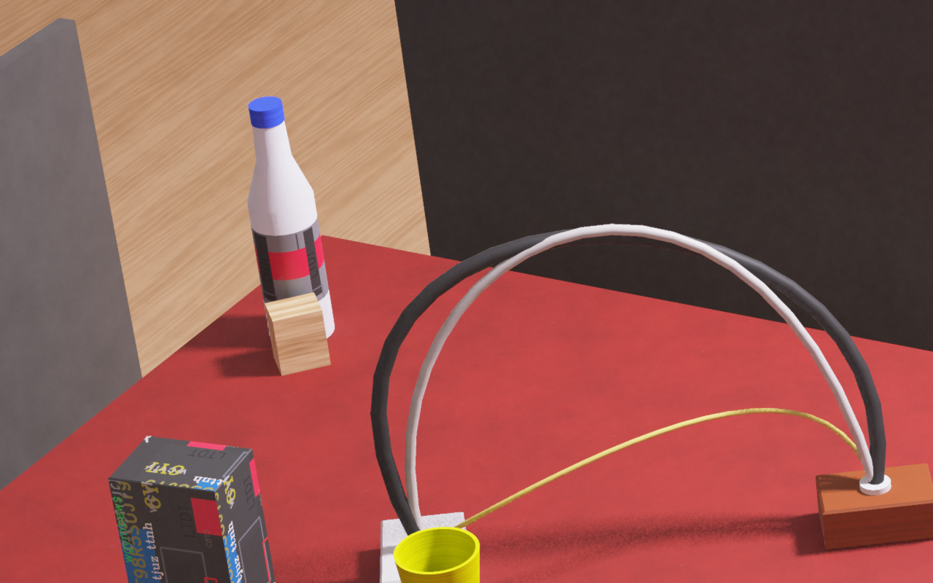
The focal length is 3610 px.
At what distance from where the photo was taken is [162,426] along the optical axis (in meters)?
3.168

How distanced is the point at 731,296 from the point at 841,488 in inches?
23.87

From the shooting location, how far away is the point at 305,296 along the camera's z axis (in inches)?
127.18

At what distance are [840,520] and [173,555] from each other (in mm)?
530

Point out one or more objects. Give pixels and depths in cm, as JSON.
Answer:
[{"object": "bottle", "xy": [283, 216], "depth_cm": 320.3}]

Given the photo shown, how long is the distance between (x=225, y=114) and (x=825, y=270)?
88.93 inches

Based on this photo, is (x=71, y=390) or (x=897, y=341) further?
(x=71, y=390)

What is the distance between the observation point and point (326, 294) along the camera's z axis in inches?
128.44

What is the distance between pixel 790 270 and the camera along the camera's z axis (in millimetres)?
3405

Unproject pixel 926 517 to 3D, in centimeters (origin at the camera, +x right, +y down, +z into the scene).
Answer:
(36.3, 17.9, 285.0)

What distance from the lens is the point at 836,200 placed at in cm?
333.7

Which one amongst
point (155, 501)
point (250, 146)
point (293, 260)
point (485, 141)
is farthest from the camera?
point (250, 146)

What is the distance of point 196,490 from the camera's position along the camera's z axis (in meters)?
2.701

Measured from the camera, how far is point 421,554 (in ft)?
9.209

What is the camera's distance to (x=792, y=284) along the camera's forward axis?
282.8 cm

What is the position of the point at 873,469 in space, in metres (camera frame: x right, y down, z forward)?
(0.323, 0.141, 2.863)

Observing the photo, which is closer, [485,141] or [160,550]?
[160,550]

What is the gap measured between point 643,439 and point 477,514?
14.3 centimetres
